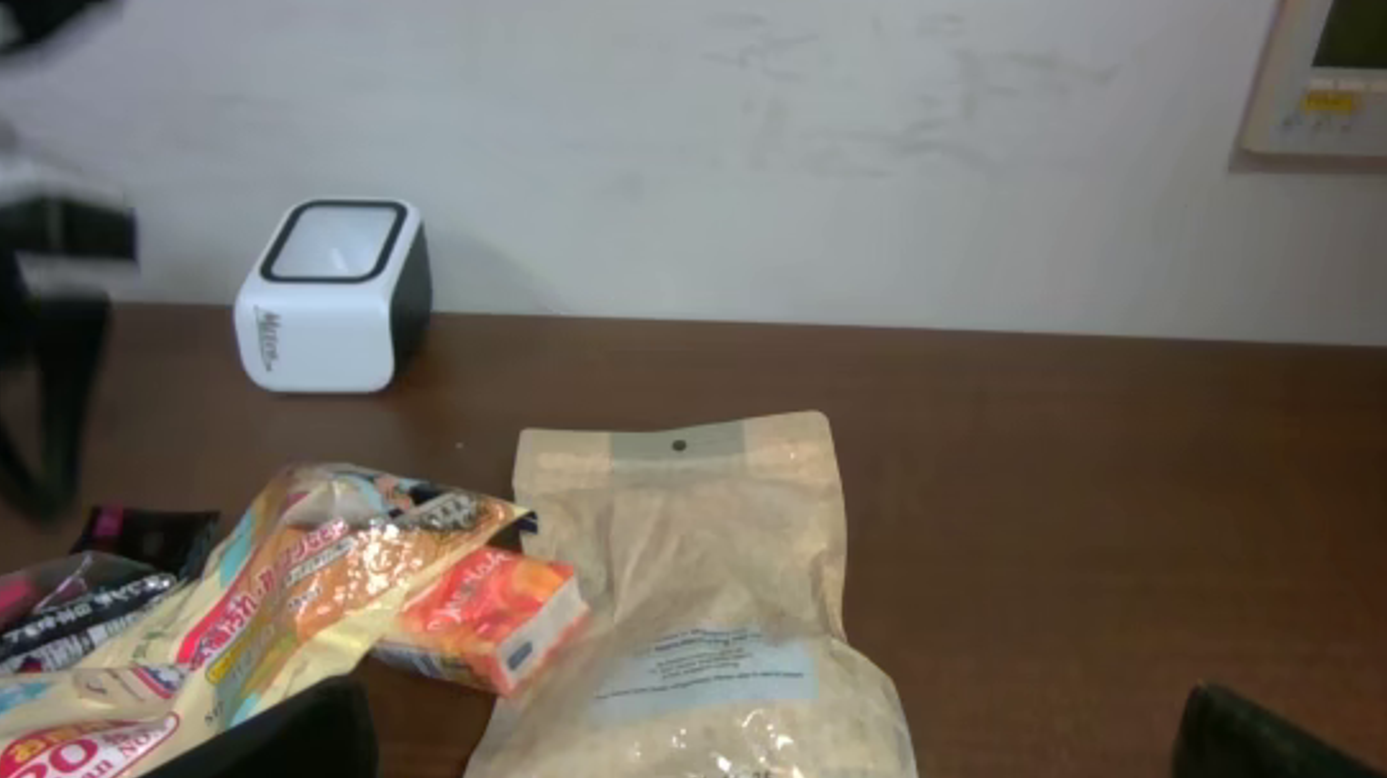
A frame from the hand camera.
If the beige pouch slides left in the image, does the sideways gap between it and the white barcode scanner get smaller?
yes
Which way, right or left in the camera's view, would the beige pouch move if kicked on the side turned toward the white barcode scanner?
right
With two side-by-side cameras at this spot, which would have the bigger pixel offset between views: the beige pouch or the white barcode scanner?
the beige pouch
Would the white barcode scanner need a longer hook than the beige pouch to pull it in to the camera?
yes
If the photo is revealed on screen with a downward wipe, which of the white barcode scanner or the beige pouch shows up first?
the white barcode scanner
